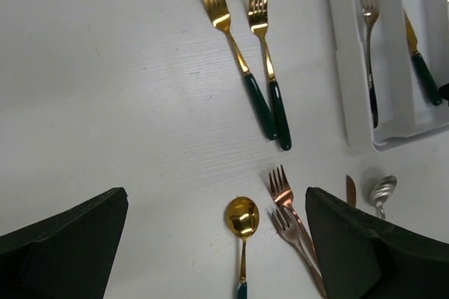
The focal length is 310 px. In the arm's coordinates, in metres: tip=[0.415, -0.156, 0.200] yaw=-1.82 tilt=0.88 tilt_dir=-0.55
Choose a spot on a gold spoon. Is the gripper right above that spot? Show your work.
Gold spoon: at (242, 214)
Going straight down, the gripper lands at: (161, 165)
Gap right in the image ≈ 0.092 m
Gap up in the image ≈ -0.060 m
Image right, in the arm's axes = (cos(yaw), sin(yaw)) = (cos(-1.82), sin(-1.82)) = (-0.247, -0.969)
Image up, in the arm's axes = (-sin(yaw), cos(yaw)) = (0.969, -0.247)
Move = gap right × image right + gap up × image up = 0.092 × (-0.247, -0.969) + (-0.060) × (0.969, -0.247) = (-0.081, -0.074) m
New position = tip + move = (0.415, -0.156) + (-0.081, -0.074) = (0.334, -0.230) m
Length of the move = √((-0.081)² + (-0.074)²) = 0.110 m
Lined up (within 0.02 m)? 0.110 ≥ 0.02, so no
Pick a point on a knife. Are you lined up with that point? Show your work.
Knife: at (429, 86)
Going straight down, the gripper lands at: (161, 165)
Gap right in the image ≈ 0.369 m
Gap up in the image ≈ 0.102 m
Image right, in the arm's axes = (cos(yaw), sin(yaw)) = (cos(-1.82), sin(-1.82)) = (-0.247, -0.969)
Image up, in the arm's axes = (-sin(yaw), cos(yaw)) = (0.969, -0.247)
Move = gap right × image right + gap up × image up = 0.369 × (-0.247, -0.969) + 0.102 × (0.969, -0.247) = (0.008, -0.383) m
New position = tip + move = (0.415, -0.156) + (0.008, -0.383) = (0.423, -0.539) m
Length of the move = √(0.008² + (-0.383)²) = 0.383 m
Lined up (within 0.02 m)? 0.383 ≥ 0.02, so no
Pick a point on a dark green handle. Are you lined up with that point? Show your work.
Dark green handle: at (264, 114)
Going straight down, the gripper lands at: (161, 165)
Gap right in the image ≈ 0.116 m
Gap up in the image ≈ 0.056 m
Image right, in the arm's axes = (cos(yaw), sin(yaw)) = (cos(-1.82), sin(-1.82)) = (-0.247, -0.969)
Image up, in the arm's axes = (-sin(yaw), cos(yaw)) = (0.969, -0.247)
Move = gap right × image right + gap up × image up = 0.116 × (-0.247, -0.969) + 0.056 × (0.969, -0.247) = (0.026, -0.126) m
New position = tip + move = (0.415, -0.156) + (0.026, -0.126) = (0.441, -0.282) m
Length of the move = √(0.026² + (-0.126)²) = 0.129 m
Lined up (within 0.02 m)? 0.129 ≥ 0.02, so no
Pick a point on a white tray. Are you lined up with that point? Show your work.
White tray: at (409, 117)
Going straight down, the gripper lands at: (161, 165)
Gap right in the image ≈ 0.319 m
Gap up in the image ≈ 0.055 m
Image right, in the arm's axes = (cos(yaw), sin(yaw)) = (cos(-1.82), sin(-1.82)) = (-0.247, -0.969)
Image up, in the arm's axes = (-sin(yaw), cos(yaw)) = (0.969, -0.247)
Move = gap right × image right + gap up × image up = 0.319 × (-0.247, -0.969) + 0.055 × (0.969, -0.247) = (-0.025, -0.323) m
New position = tip + move = (0.415, -0.156) + (-0.025, -0.323) = (0.390, -0.479) m
Length of the move = √((-0.025)² + (-0.323)²) = 0.324 m
Lined up (within 0.02 m)? 0.324 ≥ 0.02, so no
